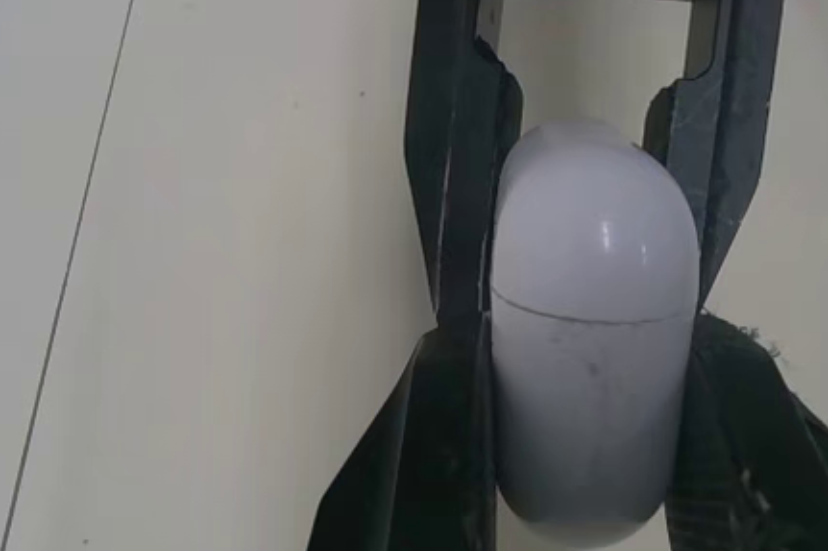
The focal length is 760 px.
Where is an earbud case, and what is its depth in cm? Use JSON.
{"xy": [594, 292], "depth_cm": 7.1}
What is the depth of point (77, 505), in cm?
22.2
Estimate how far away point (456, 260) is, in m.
0.105
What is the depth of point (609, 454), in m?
0.074
